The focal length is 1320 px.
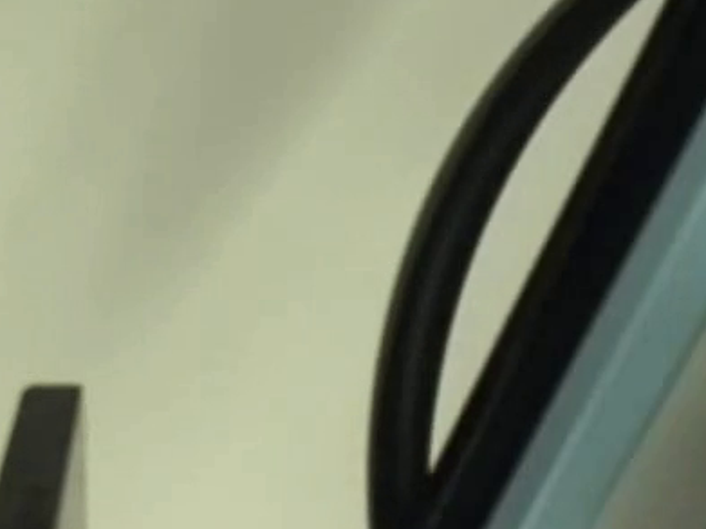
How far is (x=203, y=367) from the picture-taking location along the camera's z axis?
0.280 m

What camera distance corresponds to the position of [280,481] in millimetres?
290

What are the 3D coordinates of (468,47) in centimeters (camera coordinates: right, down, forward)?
(2.1, -4.1, 25.7)

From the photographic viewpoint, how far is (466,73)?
25.8cm

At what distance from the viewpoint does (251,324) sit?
27.7 cm

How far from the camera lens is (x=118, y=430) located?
286mm

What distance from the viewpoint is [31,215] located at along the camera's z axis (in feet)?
0.884

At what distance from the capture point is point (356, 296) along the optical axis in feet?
0.900

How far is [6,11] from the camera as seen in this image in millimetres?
255

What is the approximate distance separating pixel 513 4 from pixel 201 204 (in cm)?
7.2

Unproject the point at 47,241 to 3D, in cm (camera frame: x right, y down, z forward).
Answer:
(-6.4, -0.5, 27.1)

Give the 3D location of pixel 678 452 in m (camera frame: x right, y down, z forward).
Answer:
(0.066, 0.039, 0.285)

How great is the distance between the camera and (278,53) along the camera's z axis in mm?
257
